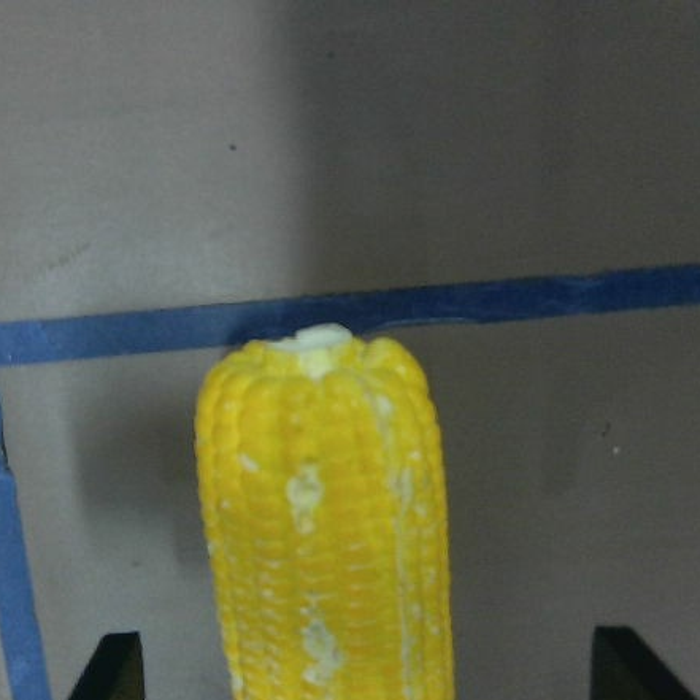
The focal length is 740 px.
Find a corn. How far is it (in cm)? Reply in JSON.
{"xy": [319, 440], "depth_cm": 12.6}
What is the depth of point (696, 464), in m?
0.178
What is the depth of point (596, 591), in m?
0.187
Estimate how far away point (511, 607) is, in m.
0.187
